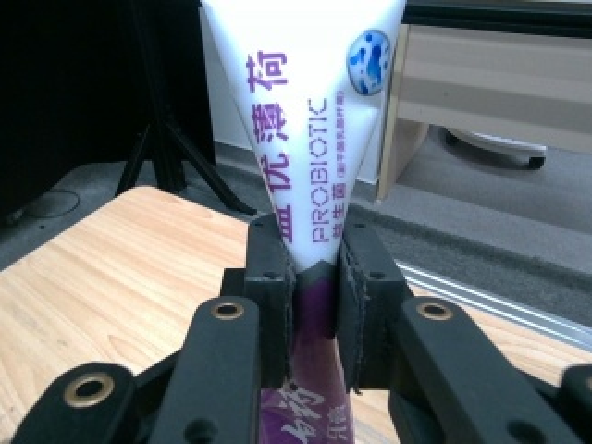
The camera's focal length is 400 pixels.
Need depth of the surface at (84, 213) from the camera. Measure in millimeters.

1494 mm

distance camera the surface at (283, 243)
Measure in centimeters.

8.9 cm

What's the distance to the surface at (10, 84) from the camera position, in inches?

44.7 in

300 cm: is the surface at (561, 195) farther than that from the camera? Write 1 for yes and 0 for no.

0

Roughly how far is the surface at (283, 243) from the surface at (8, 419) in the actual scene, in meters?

0.306 m

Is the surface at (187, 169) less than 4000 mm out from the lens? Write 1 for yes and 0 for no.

1

